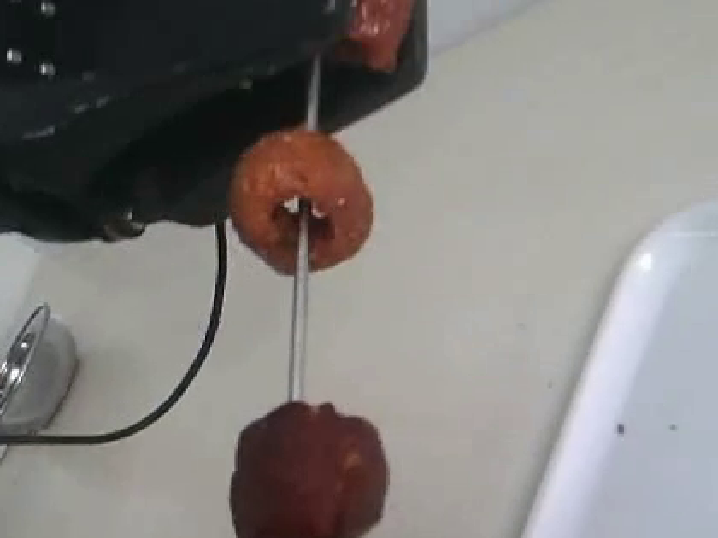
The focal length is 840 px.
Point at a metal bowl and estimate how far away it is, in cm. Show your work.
Location: (35, 378)
Edges: (9, 434), (60, 321)
Apparent span = √((60 − 9)² + (434 − 321)²) = 124 px
True span ≈ 18.9 cm
Distance = focal length × true span / apparent span = 840 × 18.9 / 124 = 128.0 cm
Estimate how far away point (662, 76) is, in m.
0.414
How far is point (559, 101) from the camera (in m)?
0.481
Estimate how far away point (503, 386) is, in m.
0.414
